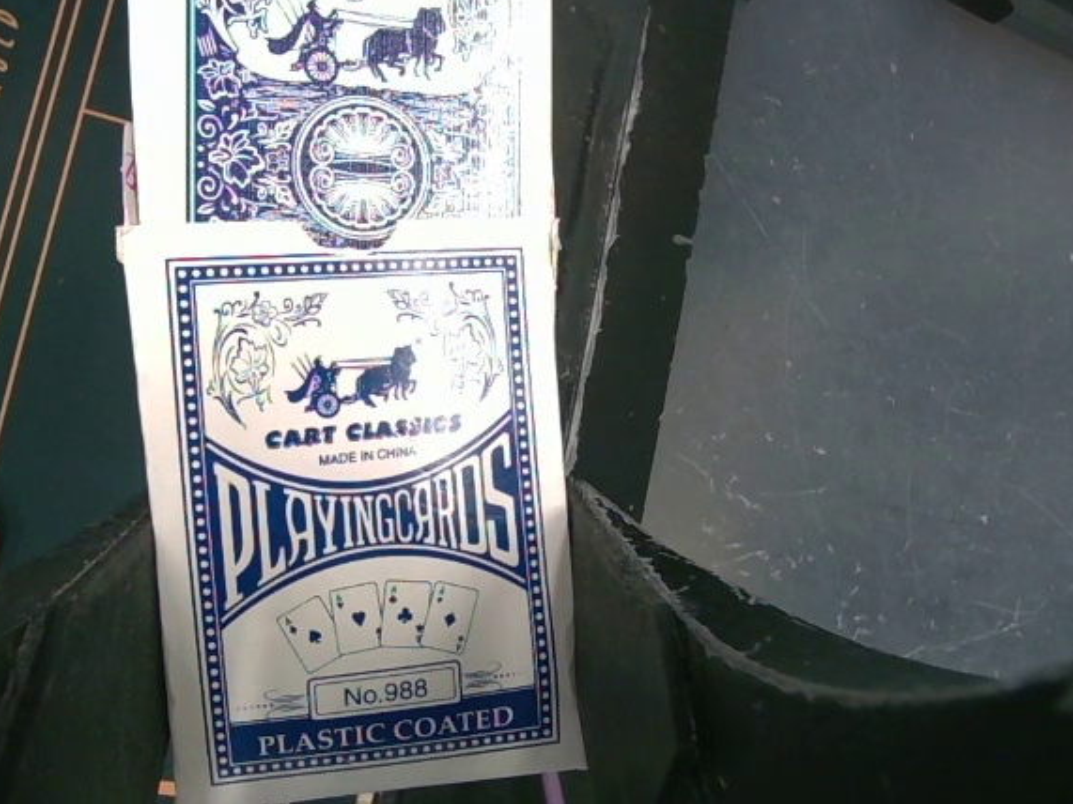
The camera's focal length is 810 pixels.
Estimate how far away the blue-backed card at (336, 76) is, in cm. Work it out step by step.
Actual span ≈ 6.3 cm
Endpoints: (134, 76), (549, 76)
Span in pixels = 549 - 134 = 415 px
Distance = focal length * actual span / span in pixels = 810 * 6.3 / 415 = 12.3 cm
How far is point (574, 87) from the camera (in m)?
0.422
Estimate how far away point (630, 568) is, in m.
0.107
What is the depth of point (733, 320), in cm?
43.8
